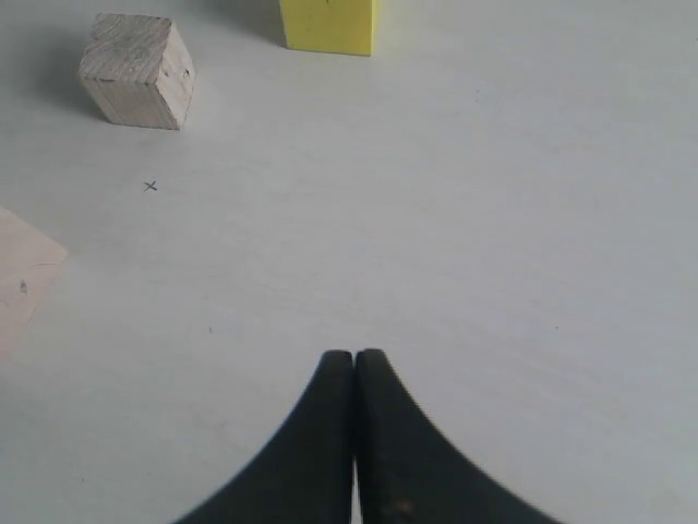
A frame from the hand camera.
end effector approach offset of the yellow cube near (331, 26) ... 28.7 cm
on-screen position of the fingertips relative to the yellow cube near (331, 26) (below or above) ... below
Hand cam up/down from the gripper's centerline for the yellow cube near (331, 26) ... up
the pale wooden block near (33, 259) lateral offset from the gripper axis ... left 17.8 cm
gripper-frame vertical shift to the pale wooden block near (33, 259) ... down 4.4 cm
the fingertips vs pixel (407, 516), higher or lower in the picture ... higher
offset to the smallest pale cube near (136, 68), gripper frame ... left 12.4 cm, up 5.7 cm and forward 24.1 cm
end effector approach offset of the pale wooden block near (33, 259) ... 18.8 cm
